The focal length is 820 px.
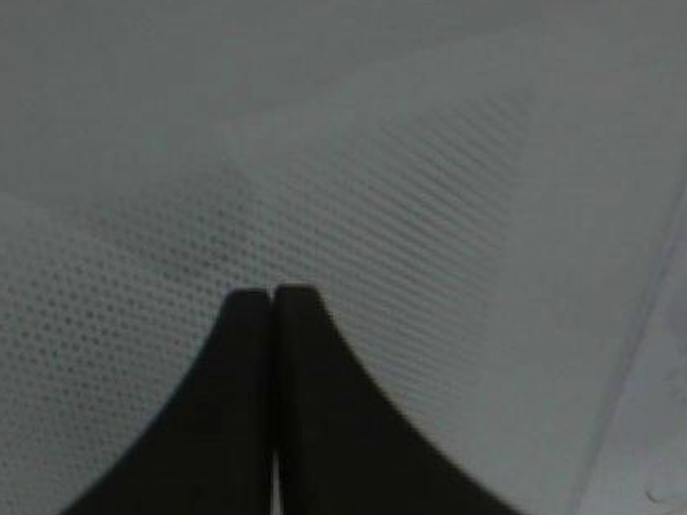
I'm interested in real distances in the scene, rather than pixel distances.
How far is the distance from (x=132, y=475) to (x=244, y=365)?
0.075ft

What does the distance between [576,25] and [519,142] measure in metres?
0.02

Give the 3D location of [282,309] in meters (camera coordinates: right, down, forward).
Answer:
(-0.008, 0.007, 0.110)

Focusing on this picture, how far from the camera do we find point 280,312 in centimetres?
10.9

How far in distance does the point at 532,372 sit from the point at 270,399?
0.11 meters

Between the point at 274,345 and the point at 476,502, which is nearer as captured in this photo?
the point at 476,502

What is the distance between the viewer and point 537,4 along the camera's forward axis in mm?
132

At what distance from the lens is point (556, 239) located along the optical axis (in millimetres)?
173

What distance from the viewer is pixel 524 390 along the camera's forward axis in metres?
0.20

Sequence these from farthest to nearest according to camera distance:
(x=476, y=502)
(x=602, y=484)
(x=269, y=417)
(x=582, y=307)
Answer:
1. (x=602, y=484)
2. (x=582, y=307)
3. (x=269, y=417)
4. (x=476, y=502)

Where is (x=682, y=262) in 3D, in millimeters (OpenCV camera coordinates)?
(79, 1, 204)

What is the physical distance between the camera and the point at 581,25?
5.48 inches

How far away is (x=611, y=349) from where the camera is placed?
213mm

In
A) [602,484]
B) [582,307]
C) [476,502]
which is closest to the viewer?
[476,502]

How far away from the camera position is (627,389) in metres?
0.23

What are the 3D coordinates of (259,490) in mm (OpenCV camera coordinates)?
(-8, 21, 75)

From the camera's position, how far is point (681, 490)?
1.001 feet

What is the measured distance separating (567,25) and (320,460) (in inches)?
3.59

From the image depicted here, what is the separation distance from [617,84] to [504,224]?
3.3cm

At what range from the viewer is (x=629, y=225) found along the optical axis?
7.21 inches

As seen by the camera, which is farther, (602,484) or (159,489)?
(602,484)

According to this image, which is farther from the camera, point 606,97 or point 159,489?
point 606,97
